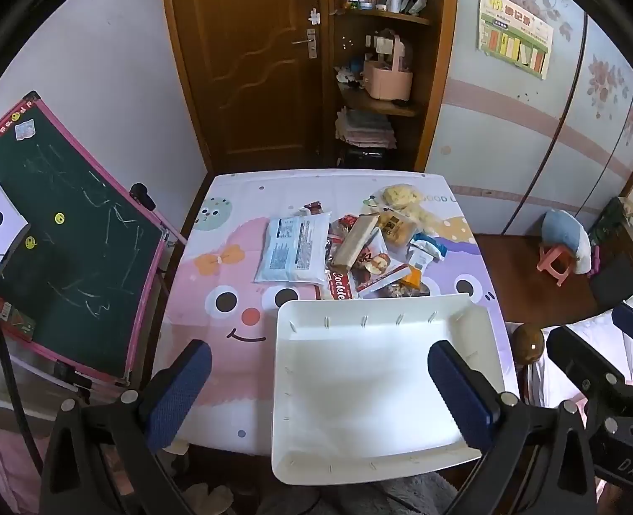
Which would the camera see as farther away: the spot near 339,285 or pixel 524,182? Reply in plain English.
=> Looking at the spot near 339,285 and pixel 524,182, the one further back is pixel 524,182.
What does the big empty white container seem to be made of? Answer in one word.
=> Plastic
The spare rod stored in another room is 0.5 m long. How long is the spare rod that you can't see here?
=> The spare rod is 0.5 m long.
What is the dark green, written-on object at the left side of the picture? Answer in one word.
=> Chalkboard
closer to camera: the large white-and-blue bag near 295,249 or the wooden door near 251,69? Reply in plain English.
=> Between the large white-and-blue bag near 295,249 and the wooden door near 251,69, the lens is nearest to the large white-and-blue bag.
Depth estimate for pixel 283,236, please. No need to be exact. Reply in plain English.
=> Along the camera's viewing axis, pixel 283,236 is 19 in out.
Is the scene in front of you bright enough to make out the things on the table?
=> Yes, the scene is well lit and the items on the table are easy to see.
